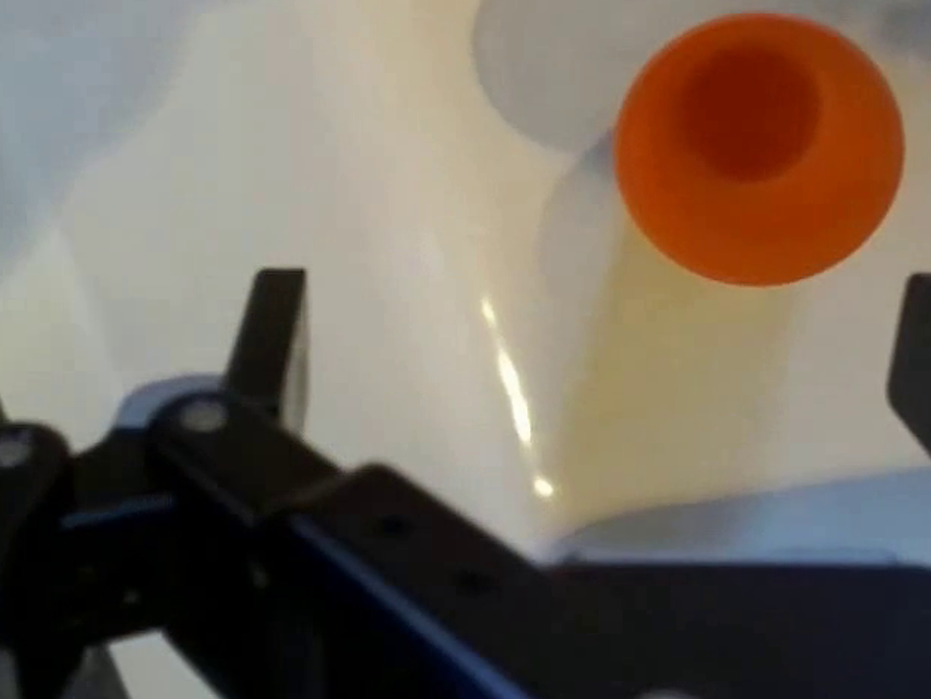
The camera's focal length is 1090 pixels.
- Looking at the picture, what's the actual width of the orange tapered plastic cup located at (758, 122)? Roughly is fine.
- Roughly 8 cm.
